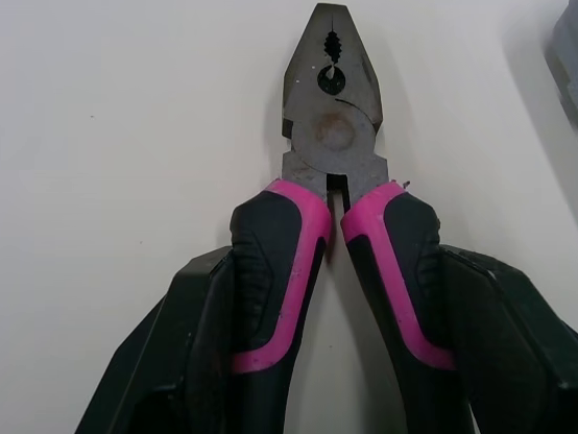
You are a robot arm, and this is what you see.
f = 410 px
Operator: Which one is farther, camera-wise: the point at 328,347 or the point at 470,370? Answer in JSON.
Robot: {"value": "point at 328,347"}
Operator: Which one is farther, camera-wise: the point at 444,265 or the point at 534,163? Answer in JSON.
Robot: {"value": "point at 534,163"}
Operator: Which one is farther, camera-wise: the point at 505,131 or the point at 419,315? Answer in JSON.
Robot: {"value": "point at 505,131"}
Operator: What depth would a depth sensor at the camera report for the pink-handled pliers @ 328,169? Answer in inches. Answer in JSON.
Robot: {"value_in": 3.9}
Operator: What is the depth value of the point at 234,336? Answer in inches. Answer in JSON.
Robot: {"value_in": 3.3}
